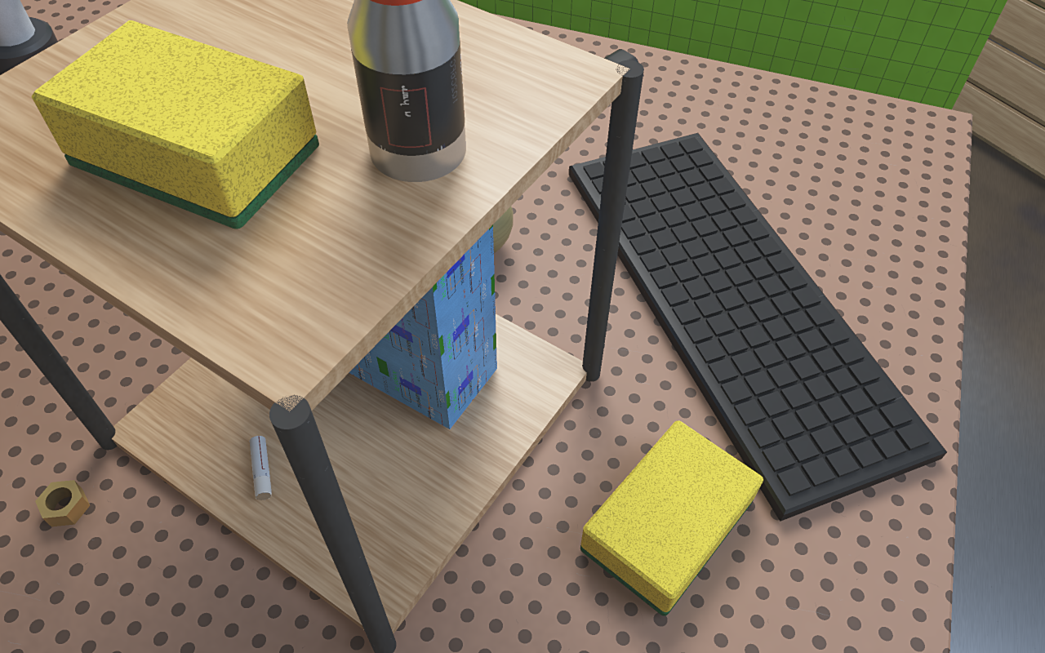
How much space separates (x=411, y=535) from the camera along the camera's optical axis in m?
0.538

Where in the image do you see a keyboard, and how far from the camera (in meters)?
(758,332), 0.630 meters

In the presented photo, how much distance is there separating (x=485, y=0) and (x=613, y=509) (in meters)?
0.757

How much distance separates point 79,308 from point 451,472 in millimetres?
336

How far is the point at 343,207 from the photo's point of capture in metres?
0.354

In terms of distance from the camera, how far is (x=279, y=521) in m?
0.543

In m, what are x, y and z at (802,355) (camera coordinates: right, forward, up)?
(0.208, 0.622, -0.021)

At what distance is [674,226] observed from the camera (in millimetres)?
701

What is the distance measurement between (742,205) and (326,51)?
411mm

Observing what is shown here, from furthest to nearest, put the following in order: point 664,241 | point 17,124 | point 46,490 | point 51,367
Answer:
point 664,241 > point 46,490 > point 51,367 > point 17,124

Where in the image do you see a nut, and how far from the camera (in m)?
[58, 495], 0.557 m

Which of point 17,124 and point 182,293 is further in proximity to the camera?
point 17,124

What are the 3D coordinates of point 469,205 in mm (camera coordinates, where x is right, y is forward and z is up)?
(-22, 355, 51)

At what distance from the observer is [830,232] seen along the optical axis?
28.26 inches

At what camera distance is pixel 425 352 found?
1.711ft

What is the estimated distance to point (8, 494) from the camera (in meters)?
0.564

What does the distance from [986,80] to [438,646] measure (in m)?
1.994

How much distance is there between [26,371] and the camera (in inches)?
24.59
